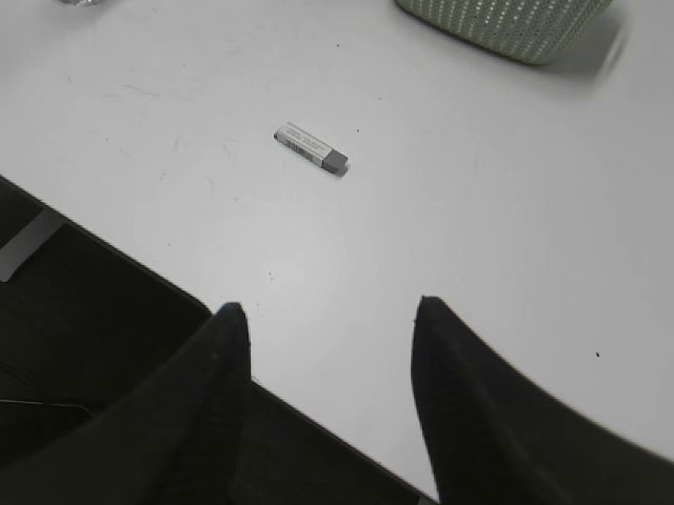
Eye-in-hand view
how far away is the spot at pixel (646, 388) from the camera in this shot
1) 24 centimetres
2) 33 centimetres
2

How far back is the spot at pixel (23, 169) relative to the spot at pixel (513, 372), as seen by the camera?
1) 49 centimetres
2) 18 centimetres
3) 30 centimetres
3

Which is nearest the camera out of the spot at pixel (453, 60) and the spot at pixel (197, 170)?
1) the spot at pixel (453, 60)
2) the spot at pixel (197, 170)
2

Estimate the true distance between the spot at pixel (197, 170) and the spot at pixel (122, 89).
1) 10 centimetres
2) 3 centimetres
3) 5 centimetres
1

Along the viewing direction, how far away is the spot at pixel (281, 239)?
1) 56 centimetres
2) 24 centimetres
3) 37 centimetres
3

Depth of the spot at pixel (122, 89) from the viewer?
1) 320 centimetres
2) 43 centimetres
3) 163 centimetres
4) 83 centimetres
2

